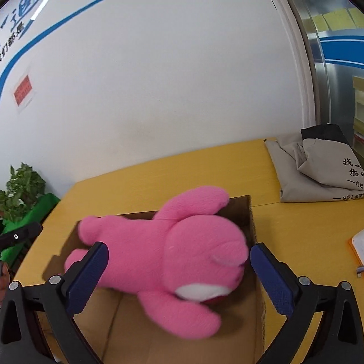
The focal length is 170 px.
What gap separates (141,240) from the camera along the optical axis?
266 mm

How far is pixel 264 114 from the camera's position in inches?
24.47

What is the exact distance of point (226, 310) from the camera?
21.7cm

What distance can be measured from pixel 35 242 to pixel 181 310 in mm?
786

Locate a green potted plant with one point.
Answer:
(20,190)

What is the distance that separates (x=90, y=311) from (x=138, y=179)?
21.17 inches

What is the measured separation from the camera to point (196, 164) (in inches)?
25.67

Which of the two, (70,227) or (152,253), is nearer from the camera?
(152,253)

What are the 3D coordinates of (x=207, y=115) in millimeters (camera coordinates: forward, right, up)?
(667, 106, 275)

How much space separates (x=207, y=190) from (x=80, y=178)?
3.087 ft

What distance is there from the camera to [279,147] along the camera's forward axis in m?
0.520

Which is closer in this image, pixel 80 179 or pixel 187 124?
pixel 187 124

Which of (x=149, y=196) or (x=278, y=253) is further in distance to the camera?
(x=149, y=196)

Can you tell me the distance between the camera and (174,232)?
0.251 m

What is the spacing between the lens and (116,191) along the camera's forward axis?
0.672 metres

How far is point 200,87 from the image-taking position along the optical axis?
1.971 ft

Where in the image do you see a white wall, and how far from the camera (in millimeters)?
(153, 98), 647 millimeters

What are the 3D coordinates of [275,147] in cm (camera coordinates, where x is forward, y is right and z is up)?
(52.7, 32.7, 12.4)

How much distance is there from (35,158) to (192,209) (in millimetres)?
1251

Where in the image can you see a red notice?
[22, 91]
